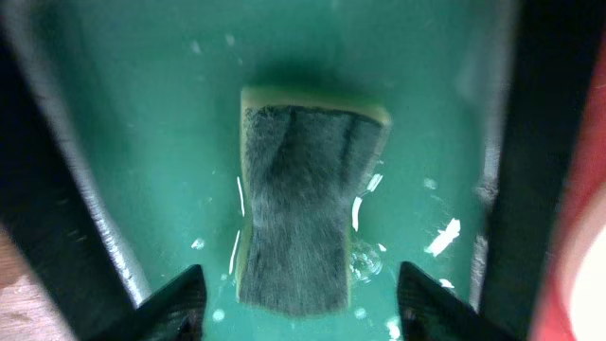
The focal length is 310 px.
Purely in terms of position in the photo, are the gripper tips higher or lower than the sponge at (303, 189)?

Lower.

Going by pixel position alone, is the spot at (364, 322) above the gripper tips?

No.

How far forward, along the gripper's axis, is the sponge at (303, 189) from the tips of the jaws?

0.030 m.

